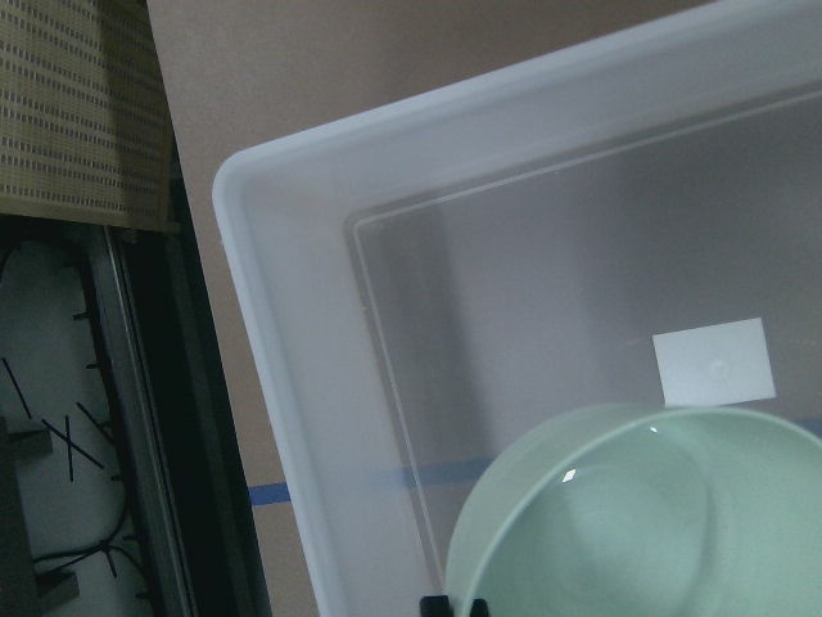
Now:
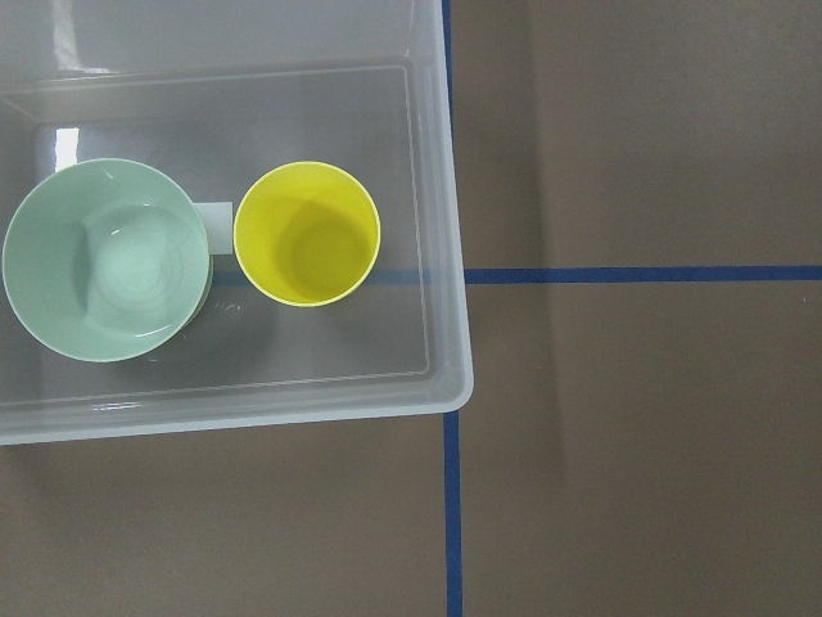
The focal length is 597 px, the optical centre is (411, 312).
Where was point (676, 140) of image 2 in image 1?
out of view
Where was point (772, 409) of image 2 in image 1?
out of view
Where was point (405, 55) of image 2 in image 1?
out of view
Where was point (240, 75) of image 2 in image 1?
[737, 113]
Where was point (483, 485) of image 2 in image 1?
out of view
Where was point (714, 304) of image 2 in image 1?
out of view
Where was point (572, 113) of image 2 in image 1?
out of view
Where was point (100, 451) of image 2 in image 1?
out of view
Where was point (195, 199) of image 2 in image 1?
[699, 320]
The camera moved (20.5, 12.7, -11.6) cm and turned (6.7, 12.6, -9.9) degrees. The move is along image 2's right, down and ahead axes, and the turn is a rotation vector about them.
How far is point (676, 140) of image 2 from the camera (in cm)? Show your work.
Same point in image 1: out of view, so can't triangulate
Depth ≈ 40.5 cm
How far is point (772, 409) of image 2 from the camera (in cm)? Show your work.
Same point in image 1: out of view, so can't triangulate
Depth ≈ 39.3 cm
